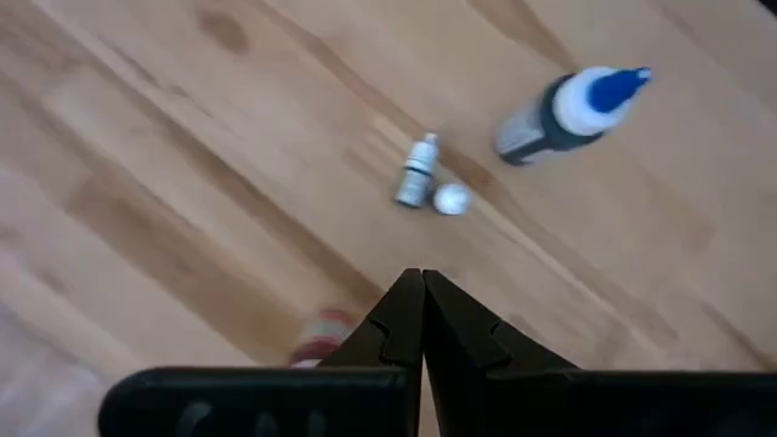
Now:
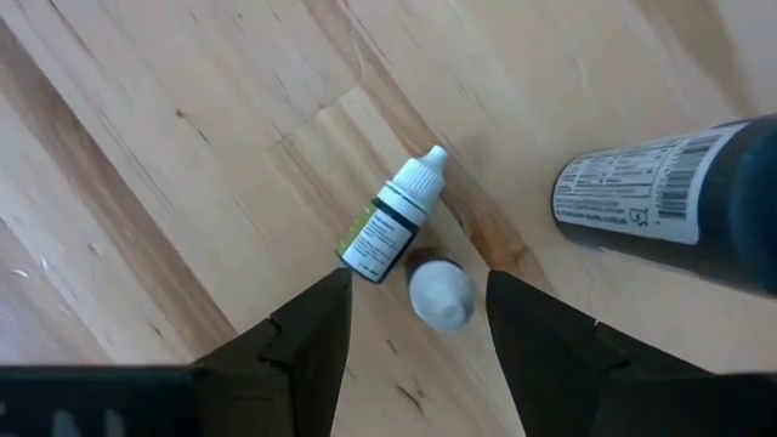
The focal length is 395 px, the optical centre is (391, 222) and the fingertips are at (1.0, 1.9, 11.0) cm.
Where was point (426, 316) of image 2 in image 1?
[451, 207]
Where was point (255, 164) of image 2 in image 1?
[335, 166]
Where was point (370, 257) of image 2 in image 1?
[414, 195]
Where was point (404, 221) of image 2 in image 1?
[424, 172]
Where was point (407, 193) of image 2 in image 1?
[421, 158]
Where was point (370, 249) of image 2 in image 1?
[412, 190]
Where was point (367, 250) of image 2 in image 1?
[410, 192]
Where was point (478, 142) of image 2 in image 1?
[449, 127]
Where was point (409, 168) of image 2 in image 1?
[419, 146]
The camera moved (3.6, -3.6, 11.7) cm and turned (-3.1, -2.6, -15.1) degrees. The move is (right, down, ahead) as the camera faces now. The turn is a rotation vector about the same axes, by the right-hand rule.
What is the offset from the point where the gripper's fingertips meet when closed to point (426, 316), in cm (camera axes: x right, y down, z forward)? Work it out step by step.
In image 1: (451, 207)
Lens distortion: small
Without the rotation = (451, 207) rotated by (3.1, 2.6, 15.1) degrees = (474, 204)
Disparity in y = 204 - 316 = -112 px
Pixels from centre = 204 - 222 = -18 px
Depth = (focal length × move down - pixels from centre × move ahead) / disparity = (395 × (-3.6) - (-18) × 11.7) / (-112) = (-1422 - (-210.6)) / (-112) = -1211.4 / (-112) = 10.8 cm
Right of the camera = (x - centre x) × depth / focal length = (426 - 391) × 10.8 / 395 = 1.0 cm
Down from the camera = (y - centre y) × depth / focal length = (316 - 222) × 10.8 / 395 = 2.6 cm
Offset = (right, down, depth) - fingertips = (1.0, 2.6, 10.8) - (1.0, 1.9, 11.0) = (0.0, 0.7, -0.2) cm
Would the fingertips close on that exact spot? yes
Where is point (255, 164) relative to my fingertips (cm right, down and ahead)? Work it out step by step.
In image 1: (335, 166)
Lens distortion: small
Without the rotation = (335, 166) rotated by (3.1, 2.6, 15.1) degrees = (372, 134)
Disparity in x = 372 - 255 = 117 px
Pixels from centre = 372 - 391 = -19 px
Depth = (focal length × move right - pixels from centre × move ahead) / disparity = (395 × 3.6 - (-19) × 11.7) / 117 = (1422 - (-222.3)) / 117 = 1644.3 / 117 = 14.1 cm
Right of the camera = (x - centre x) × depth / focal length = (255 - 391) × 14.1 / 395 = -4.9 cm
Down from the camera = (y - centre y) × depth / focal length = (164 - 222) × 14.1 / 395 = -2.1 cm
Offset = (right, down, depth) - fingertips = (-4.9, -2.1, 14.1) - (1.0, 1.9, 11.0) = (-5.9, -4.0, 3.1) cm
Would the fingertips close on that exact spot? no
